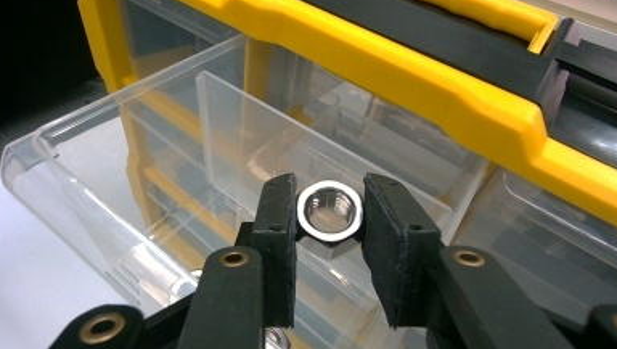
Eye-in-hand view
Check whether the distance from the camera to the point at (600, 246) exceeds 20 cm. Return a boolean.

false

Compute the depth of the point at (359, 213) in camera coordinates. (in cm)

9.7

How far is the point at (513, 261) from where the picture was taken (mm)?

148

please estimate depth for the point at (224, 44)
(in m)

0.154

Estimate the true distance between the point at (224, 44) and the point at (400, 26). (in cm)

7.7

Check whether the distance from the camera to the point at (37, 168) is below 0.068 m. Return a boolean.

false

